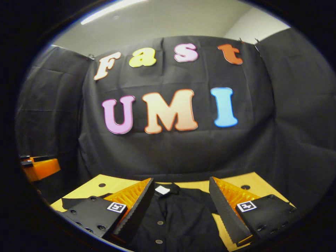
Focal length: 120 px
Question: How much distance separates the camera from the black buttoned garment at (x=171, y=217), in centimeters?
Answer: About 28.5 cm.

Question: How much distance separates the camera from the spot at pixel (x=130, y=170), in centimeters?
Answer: About 79.6 cm.

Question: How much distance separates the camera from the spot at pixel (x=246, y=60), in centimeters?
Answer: About 64.6 cm.

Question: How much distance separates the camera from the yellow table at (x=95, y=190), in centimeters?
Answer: About 46.8 cm.

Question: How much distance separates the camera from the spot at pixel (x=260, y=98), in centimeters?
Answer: About 64.2 cm.

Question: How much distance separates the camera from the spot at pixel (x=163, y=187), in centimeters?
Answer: About 51.9 cm.

